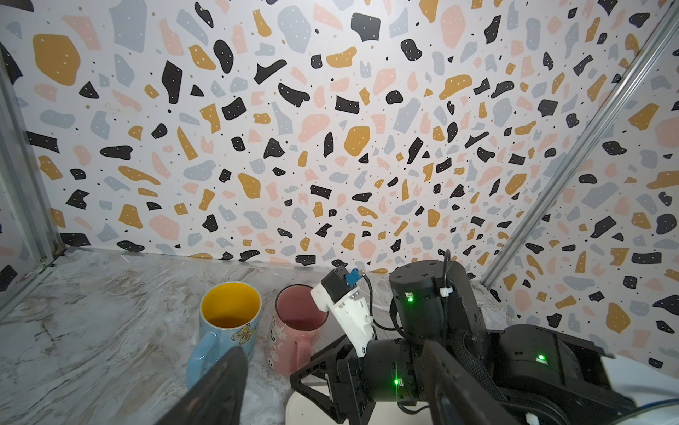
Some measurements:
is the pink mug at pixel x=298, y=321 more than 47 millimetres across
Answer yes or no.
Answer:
Yes
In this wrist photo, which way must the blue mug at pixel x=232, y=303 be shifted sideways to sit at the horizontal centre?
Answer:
Right
